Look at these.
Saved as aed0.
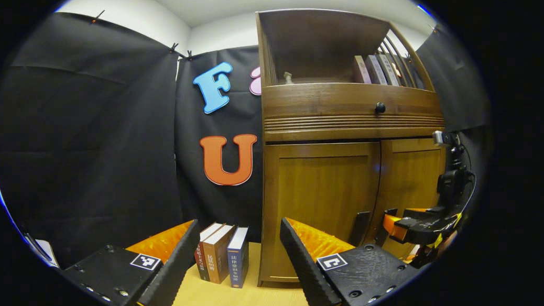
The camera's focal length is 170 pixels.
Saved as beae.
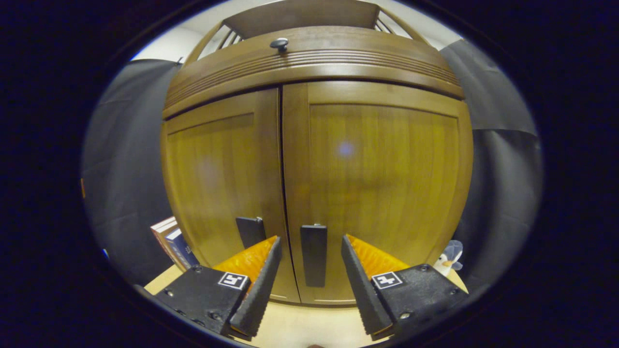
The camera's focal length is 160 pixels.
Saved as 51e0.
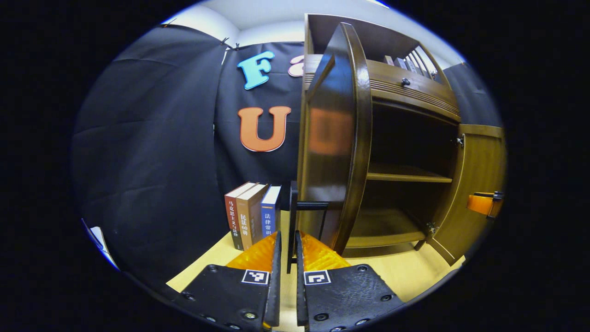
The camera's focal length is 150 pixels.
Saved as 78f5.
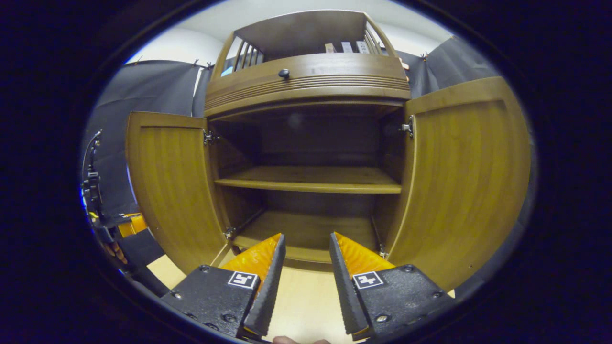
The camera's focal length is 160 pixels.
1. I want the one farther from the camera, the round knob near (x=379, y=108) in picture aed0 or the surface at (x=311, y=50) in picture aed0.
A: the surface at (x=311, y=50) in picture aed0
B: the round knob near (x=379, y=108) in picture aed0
A
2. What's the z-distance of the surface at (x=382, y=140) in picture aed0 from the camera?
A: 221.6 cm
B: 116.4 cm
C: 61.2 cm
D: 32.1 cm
D
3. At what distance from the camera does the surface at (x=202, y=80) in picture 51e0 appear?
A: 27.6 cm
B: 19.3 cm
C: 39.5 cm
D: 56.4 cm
D
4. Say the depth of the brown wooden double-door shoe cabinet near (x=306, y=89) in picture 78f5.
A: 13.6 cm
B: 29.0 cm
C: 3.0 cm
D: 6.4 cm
B
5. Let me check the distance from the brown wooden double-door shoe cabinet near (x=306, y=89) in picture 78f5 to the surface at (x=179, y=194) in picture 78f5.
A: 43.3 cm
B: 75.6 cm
A
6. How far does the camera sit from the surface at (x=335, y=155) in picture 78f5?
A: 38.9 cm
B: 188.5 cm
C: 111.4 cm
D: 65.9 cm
D
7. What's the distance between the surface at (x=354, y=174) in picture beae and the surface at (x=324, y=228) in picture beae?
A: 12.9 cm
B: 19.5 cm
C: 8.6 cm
C
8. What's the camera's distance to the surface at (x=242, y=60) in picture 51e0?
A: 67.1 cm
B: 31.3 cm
A
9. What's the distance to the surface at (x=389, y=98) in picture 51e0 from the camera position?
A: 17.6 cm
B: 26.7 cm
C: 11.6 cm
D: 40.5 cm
B
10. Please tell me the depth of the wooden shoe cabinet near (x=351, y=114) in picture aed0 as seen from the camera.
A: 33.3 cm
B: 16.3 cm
A
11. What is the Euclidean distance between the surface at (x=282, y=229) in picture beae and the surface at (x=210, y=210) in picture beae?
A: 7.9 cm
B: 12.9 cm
B
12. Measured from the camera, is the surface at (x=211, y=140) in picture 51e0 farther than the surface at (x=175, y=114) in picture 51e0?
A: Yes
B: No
A
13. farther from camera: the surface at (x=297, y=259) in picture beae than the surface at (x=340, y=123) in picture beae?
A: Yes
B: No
A
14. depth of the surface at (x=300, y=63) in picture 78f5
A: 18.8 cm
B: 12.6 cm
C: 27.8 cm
C
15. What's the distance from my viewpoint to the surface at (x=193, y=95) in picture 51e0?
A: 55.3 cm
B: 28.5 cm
A
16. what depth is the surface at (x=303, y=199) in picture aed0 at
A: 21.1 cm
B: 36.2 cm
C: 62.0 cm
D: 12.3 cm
B
